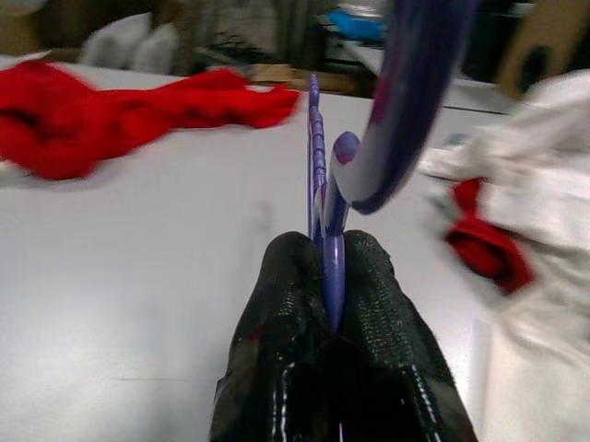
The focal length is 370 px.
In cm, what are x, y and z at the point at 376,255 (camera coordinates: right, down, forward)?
(1.7, 0.8, 7.7)

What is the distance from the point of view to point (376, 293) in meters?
0.07

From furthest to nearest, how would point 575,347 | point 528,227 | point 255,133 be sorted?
point 255,133, point 528,227, point 575,347

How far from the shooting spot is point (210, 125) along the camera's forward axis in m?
0.54

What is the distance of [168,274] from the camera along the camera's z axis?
296 mm

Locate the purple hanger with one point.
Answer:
[327,230]

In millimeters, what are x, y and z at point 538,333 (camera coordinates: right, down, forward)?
(185, 88, 282)

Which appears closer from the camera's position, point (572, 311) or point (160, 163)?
point (572, 311)

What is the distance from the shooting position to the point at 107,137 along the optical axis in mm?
412

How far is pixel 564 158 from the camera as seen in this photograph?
37.0 cm

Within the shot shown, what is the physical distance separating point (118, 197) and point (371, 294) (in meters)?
0.36

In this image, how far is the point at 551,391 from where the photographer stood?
9.68 inches

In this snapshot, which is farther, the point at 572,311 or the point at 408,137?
the point at 572,311

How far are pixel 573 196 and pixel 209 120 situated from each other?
44.3cm

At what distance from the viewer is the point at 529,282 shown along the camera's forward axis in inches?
12.30

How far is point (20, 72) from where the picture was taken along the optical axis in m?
0.40

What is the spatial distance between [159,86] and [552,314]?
2.221 ft

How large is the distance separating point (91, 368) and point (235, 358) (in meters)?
0.21
